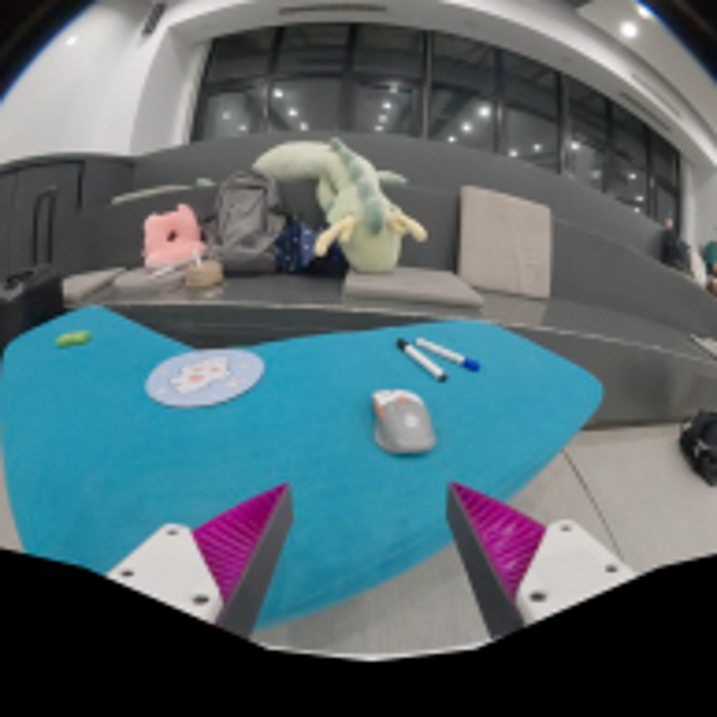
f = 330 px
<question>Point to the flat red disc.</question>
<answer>not in this picture</answer>
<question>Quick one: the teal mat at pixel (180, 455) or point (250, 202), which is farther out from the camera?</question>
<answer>point (250, 202)</answer>
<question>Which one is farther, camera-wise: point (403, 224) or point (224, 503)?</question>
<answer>point (403, 224)</answer>
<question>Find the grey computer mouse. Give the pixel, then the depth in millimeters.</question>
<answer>(403, 417), 364 millimetres</answer>
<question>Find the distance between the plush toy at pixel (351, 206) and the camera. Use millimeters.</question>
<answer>1047</answer>
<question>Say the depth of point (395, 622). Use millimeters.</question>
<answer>488</answer>
